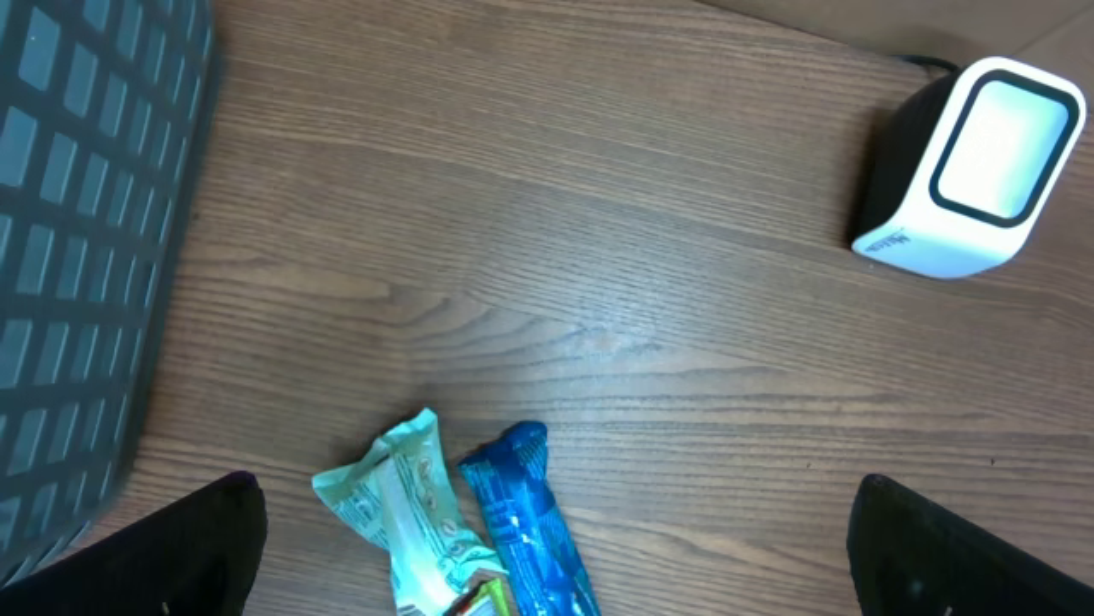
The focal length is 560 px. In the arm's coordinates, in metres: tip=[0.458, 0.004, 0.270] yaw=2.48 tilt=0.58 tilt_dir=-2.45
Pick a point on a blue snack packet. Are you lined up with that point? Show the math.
Blue snack packet: pixel (503, 469)
Going straight down, the gripper lands at: (487, 404)
Gap right in the image ≈ 0.009 m
Gap up in the image ≈ -0.036 m
Image right, in the arm's axes = (cos(yaw), sin(yaw)) = (cos(2.48), sin(2.48)) = (-0.789, 0.614)
Image up, in the arm's axes = (-sin(yaw), cos(yaw)) = (-0.614, -0.789)
Move = gap right × image right + gap up × image up = 0.009 × (-0.789, 0.614) + (-0.036) × (-0.614, -0.789) = (0.015, 0.034) m
Goal = tip + move = (0.458, 0.004) + (0.015, 0.034) = (0.473, 0.038) m
Distance to move = √(0.015² + 0.034²) = 0.037 m
Lined up (within 0.02 m)? 0.037 ≥ 0.02, so no
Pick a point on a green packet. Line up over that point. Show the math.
Green packet: pixel (388, 495)
Going straight down, the gripper lands at: (487, 404)
Gap right in the image ≈ -0.056 m
Gap up in the image ≈ -0.049 m
Image right, in the arm's axes = (cos(yaw), sin(yaw)) = (cos(2.48), sin(2.48)) = (-0.789, 0.614)
Image up, in the arm's axes = (-sin(yaw), cos(yaw)) = (-0.614, -0.789)
Move = gap right × image right + gap up × image up = -0.056 × (-0.789, 0.614) + (-0.049) × (-0.614, -0.789) = (0.074, 0.004) m
Goal = tip + move = (0.458, 0.004) + (0.074, 0.004) = (0.532, 0.008) m
Distance to move = √(0.074² + 0.004²) = 0.074 m
Lined up to begin with (within 0.02 m)? 0.074 ≥ 0.02, so no
